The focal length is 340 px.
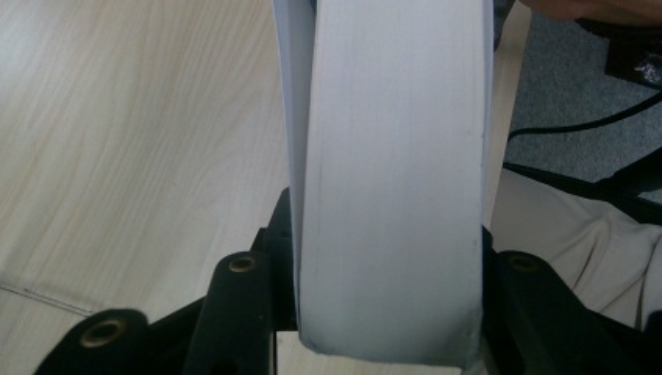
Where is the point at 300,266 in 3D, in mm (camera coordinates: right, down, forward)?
(-7, 17, 72)

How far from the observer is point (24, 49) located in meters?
0.320

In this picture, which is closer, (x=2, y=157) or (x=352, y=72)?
(x=352, y=72)

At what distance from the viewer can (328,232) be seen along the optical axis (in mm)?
72

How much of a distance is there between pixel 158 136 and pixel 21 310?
0.177 meters

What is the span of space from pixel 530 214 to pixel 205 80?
1.193 ft

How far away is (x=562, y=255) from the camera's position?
0.352 m

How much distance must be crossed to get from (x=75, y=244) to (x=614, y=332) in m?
0.352

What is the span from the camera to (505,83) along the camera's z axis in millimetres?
336

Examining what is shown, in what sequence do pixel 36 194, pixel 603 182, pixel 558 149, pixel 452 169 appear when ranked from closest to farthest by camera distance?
pixel 452 169 → pixel 36 194 → pixel 603 182 → pixel 558 149

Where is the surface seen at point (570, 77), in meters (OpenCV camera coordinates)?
(0.806, -0.372, 1.132)

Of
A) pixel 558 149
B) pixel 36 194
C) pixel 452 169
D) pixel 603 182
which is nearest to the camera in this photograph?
pixel 452 169

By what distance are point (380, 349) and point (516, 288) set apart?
0.030 meters

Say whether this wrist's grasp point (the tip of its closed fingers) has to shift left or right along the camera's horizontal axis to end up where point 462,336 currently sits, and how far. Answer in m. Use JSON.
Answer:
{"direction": "right", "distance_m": 0.017}

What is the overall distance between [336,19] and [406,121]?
0.028m

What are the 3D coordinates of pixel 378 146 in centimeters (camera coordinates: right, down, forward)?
(1.0, -0.9, 7.2)

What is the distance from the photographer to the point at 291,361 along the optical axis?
0.276m

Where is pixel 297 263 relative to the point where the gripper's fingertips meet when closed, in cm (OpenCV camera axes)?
(-1.7, 0.9, -4.0)

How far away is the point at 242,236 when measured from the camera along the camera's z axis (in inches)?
11.58

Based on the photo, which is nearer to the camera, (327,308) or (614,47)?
(327,308)

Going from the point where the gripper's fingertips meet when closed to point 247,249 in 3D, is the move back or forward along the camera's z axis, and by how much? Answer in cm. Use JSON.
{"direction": "forward", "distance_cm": 17.9}

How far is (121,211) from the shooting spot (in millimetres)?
294

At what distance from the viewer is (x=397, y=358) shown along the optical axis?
70 millimetres

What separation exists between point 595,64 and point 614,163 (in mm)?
347

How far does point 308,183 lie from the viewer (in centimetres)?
7.3

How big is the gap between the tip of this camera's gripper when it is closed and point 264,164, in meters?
0.210
